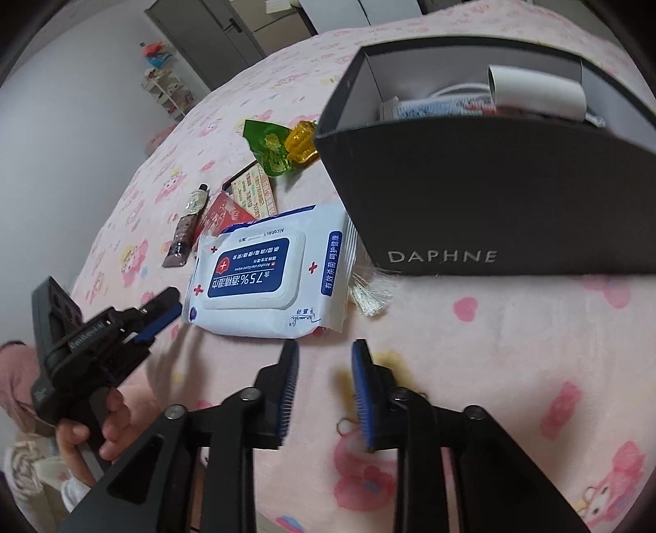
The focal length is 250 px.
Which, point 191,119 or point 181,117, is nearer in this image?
point 191,119

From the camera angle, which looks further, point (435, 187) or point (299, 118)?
point (299, 118)

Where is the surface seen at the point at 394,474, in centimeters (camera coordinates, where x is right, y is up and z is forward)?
(4.0, -10.9, 10.8)

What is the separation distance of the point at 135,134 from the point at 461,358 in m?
2.691

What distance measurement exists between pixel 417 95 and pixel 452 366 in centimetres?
29.6

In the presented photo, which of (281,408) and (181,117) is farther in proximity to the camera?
(181,117)

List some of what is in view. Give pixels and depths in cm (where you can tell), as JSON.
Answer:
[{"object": "white roll", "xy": [537, 92]}, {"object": "wipes pack", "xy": [267, 279], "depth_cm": 17.0}, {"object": "black box", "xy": [492, 197], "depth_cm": 9.3}]

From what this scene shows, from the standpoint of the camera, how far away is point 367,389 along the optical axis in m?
0.085

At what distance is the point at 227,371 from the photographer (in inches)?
7.32

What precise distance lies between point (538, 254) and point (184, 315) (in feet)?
0.952

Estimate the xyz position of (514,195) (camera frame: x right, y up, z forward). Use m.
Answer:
(0.088, 0.039, 0.087)

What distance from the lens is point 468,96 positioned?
0.578 feet

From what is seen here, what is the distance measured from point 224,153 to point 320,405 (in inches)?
16.89

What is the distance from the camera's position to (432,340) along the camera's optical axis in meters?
0.138

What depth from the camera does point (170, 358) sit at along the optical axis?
0.740ft

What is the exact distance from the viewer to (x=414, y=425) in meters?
0.063

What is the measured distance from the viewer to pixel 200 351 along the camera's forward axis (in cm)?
20.8

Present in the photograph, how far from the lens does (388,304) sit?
162 mm
